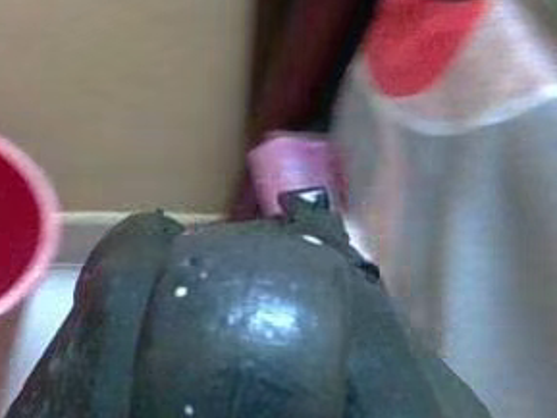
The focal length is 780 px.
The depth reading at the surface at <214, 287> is 61 mm.
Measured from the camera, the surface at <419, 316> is 521 mm away.
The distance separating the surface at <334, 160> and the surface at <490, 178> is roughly 207 mm.
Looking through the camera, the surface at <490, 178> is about 484 mm away.
